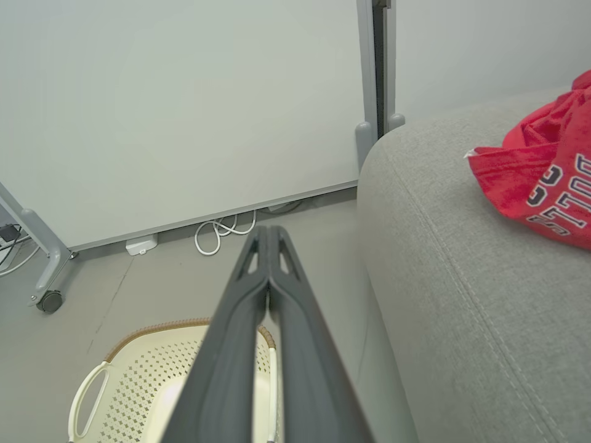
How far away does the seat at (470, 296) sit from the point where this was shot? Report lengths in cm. 24.9 centimetres
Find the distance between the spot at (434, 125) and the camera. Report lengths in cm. 43.8 centimetres
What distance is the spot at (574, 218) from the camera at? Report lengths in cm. 21.8 centimetres
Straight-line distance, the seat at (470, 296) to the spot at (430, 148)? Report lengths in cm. 21.4 centimetres
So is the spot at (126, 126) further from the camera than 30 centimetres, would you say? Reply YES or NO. YES
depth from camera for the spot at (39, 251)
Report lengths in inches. 41.1 inches
